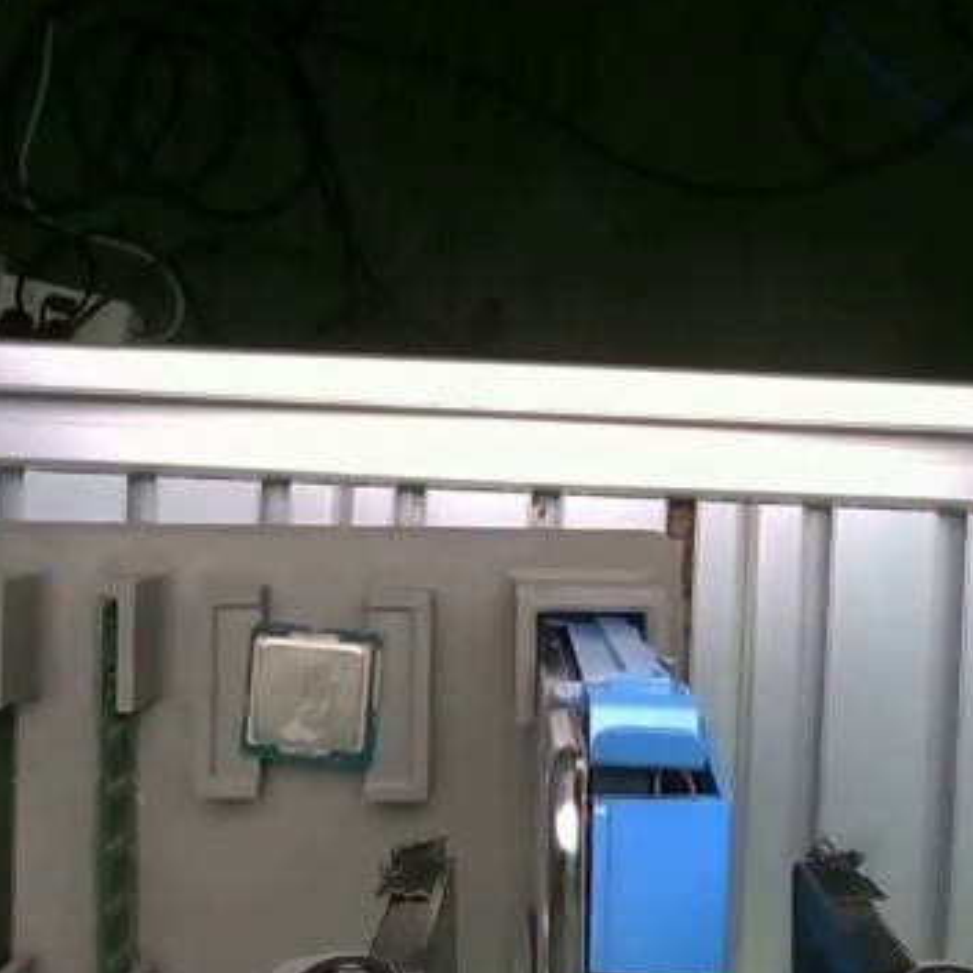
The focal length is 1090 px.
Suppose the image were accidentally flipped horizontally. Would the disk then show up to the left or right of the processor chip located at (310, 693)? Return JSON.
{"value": "left"}
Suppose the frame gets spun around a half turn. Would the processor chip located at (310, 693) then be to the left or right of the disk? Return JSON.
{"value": "right"}
